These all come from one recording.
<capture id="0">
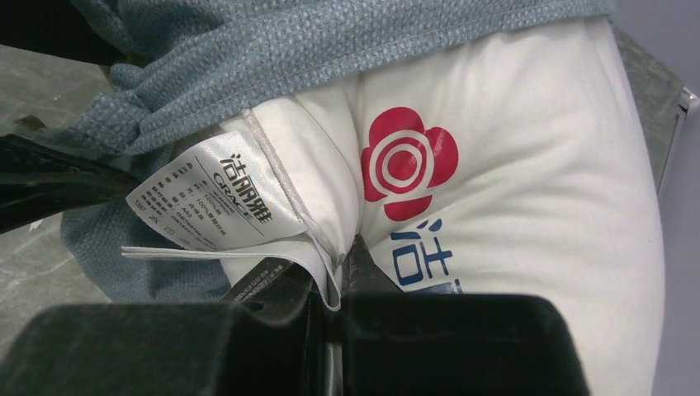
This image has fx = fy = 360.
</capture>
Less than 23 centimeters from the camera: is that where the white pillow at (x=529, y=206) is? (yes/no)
yes
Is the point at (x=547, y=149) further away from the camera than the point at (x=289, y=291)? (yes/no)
yes
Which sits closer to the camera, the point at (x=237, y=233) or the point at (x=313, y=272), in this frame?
point at (x=313, y=272)
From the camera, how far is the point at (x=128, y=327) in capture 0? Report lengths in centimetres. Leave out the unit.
3.2
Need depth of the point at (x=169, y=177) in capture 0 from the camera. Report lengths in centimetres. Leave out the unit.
12.6
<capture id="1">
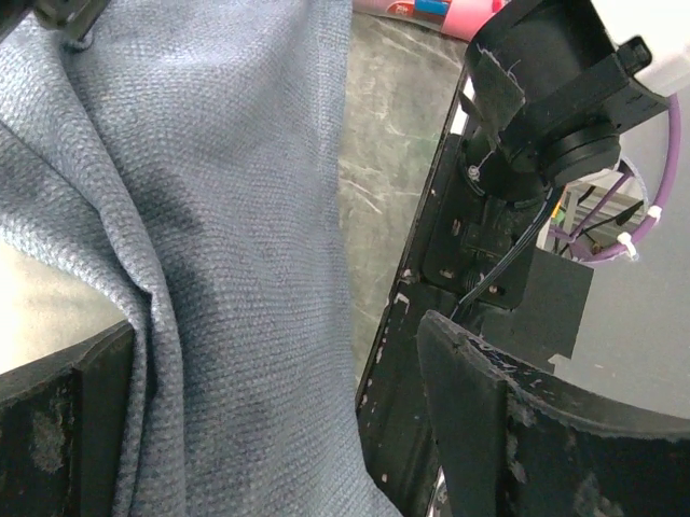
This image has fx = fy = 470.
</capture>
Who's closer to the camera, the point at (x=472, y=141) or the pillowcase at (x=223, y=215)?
pillowcase at (x=223, y=215)
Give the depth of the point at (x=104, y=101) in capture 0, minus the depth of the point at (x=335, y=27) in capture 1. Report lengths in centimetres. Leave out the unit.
-17.2
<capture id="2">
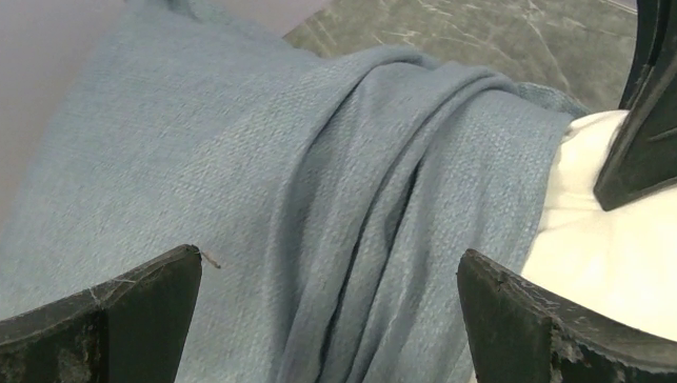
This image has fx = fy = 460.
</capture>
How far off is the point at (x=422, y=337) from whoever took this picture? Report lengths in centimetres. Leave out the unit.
18.8
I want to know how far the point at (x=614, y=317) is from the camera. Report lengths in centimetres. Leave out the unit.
17.7
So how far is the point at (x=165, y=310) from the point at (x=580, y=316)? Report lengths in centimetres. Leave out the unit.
10.0
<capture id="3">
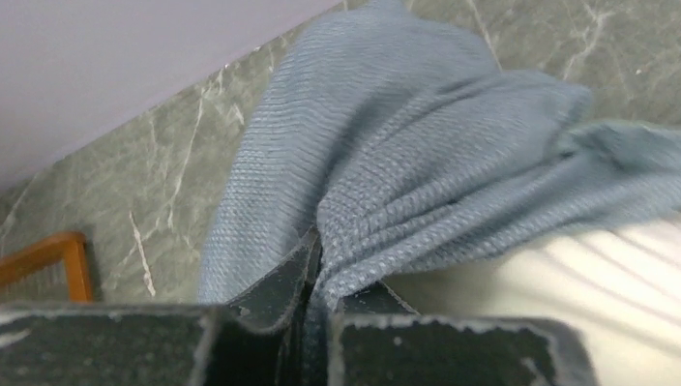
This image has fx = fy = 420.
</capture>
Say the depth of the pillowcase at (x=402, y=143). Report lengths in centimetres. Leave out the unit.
14.0
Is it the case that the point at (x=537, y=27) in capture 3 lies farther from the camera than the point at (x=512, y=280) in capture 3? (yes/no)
yes
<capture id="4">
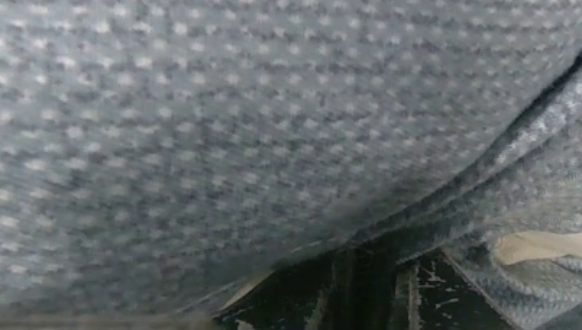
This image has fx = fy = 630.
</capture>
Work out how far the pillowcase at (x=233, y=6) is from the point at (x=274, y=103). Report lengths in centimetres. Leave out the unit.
1.2
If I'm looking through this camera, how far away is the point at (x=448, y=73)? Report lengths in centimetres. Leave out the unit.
7.8
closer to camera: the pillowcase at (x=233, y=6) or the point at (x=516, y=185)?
pillowcase at (x=233, y=6)
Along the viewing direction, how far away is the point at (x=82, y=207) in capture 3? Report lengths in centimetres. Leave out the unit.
49.9
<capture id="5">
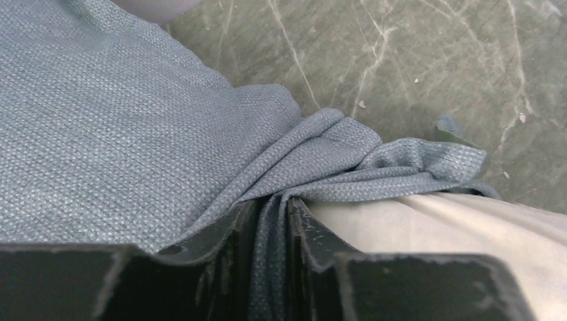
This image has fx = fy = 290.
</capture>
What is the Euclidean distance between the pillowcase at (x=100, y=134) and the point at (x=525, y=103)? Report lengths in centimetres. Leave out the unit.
44.7
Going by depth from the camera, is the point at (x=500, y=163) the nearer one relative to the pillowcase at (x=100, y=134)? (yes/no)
no
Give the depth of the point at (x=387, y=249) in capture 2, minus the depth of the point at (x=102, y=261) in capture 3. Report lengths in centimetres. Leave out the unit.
-27.0
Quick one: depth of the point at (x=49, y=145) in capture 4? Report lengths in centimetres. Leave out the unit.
7.2
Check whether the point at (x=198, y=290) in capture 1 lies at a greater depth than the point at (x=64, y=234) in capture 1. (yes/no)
yes
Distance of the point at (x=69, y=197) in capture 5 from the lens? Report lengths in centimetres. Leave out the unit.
12.4
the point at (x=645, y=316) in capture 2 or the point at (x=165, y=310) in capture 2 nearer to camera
point at (x=165, y=310) in capture 2
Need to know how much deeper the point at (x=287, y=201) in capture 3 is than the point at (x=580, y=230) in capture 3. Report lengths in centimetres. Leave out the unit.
2.5
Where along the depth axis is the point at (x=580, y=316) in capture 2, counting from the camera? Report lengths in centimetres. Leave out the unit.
8.8
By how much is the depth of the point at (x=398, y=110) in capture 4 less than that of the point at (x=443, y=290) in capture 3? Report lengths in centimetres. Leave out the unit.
5.3
